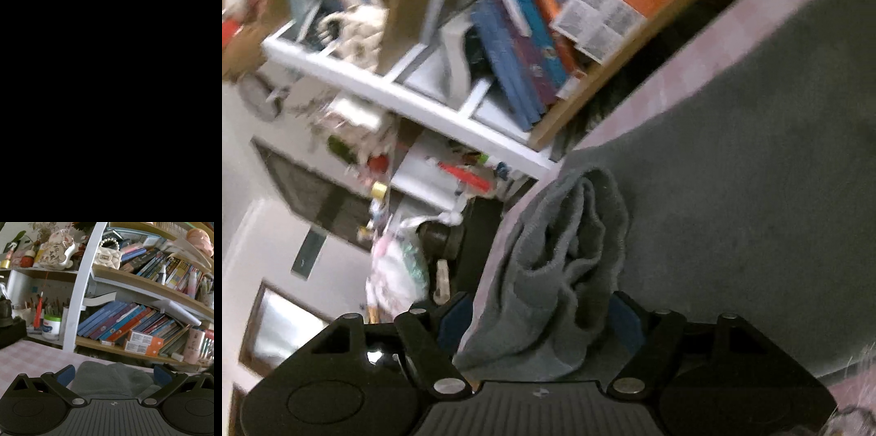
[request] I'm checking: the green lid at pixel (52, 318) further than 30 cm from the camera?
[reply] yes
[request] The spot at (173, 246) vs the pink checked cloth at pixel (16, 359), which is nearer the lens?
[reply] pink checked cloth at pixel (16, 359)
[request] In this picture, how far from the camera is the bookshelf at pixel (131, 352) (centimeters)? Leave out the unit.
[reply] 46.4
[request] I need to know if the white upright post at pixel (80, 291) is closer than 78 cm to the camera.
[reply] yes
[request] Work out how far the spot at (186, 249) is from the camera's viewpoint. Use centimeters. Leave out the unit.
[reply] 38.7
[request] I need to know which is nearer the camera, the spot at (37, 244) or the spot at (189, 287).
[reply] spot at (189, 287)
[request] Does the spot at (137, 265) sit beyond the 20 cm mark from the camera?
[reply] yes
